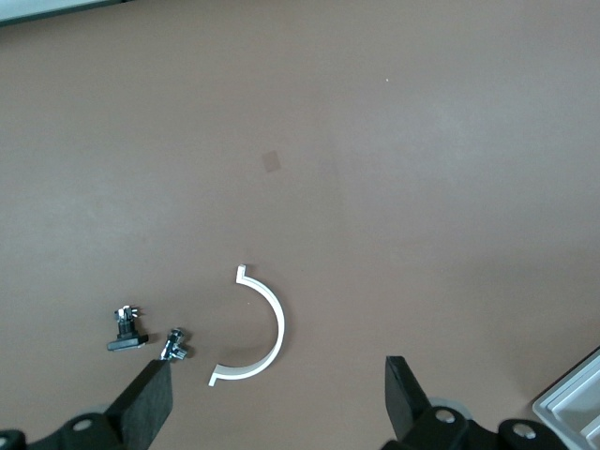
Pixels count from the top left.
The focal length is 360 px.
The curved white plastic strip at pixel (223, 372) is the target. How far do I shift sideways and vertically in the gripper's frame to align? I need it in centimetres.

left by 11.4 centimetres, down by 19.6 centimetres

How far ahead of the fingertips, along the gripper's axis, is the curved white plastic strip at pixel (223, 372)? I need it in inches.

about 15.1 inches

